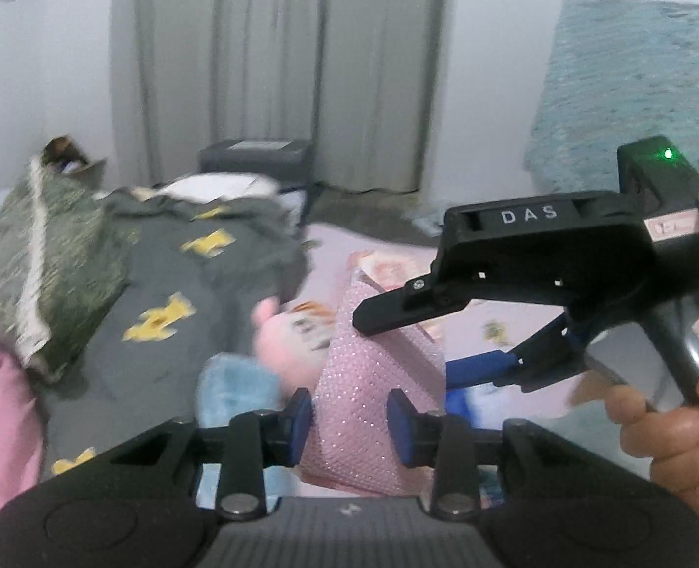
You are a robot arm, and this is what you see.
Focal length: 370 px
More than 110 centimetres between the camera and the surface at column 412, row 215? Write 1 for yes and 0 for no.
1
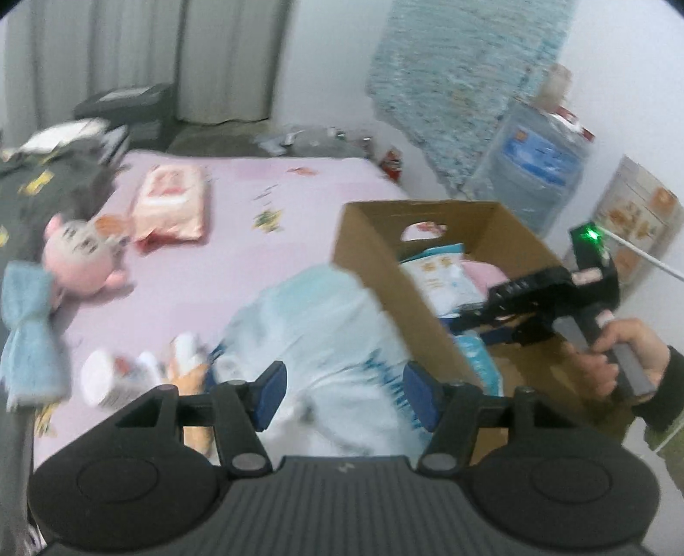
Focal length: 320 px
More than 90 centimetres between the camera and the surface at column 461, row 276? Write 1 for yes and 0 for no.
0
